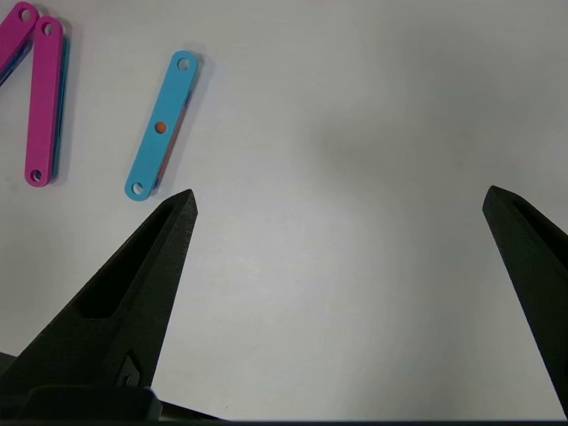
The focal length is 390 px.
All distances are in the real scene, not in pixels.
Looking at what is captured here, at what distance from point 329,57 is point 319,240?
14.0 centimetres

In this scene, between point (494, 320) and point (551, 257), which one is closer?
point (551, 257)

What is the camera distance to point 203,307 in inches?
12.67

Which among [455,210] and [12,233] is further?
[12,233]

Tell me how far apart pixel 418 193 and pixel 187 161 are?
18.3 centimetres

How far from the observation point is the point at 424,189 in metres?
0.291

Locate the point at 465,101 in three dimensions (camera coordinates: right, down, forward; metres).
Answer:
(0.137, -0.084, 0.282)

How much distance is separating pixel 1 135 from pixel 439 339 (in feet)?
1.289

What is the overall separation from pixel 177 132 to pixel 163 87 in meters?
0.035

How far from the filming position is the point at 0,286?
0.343m

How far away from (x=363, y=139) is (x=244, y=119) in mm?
94

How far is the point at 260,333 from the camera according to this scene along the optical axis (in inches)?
12.50

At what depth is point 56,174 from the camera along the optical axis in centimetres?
32.7

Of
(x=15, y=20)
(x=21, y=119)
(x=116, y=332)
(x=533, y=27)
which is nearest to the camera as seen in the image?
(x=116, y=332)

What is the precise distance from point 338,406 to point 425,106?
251 millimetres

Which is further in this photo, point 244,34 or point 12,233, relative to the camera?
point 12,233

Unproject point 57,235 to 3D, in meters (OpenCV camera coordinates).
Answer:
(-0.188, 0.019, 0.332)

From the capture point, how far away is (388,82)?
0.944 ft

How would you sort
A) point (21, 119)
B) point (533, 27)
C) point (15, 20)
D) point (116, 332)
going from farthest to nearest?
point (21, 119), point (15, 20), point (533, 27), point (116, 332)

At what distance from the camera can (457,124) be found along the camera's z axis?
0.284 m

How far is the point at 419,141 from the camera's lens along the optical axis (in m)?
0.288

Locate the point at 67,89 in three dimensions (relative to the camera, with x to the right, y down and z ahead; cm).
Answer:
(-17.2, -9.9, 31.9)

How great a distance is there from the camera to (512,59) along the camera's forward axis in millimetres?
275
